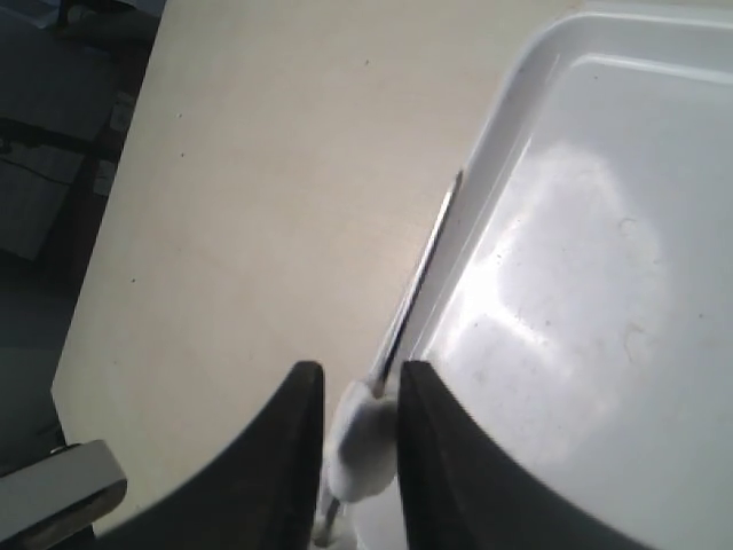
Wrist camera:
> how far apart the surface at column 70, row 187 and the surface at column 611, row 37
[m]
1.653 metres
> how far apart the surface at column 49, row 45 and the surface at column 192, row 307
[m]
1.410 metres
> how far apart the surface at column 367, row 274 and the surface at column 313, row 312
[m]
0.050 metres
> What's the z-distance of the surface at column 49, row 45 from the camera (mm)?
1527 millimetres
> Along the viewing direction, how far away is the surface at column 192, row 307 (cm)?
46.1 centimetres
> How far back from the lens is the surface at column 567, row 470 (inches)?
7.4 inches
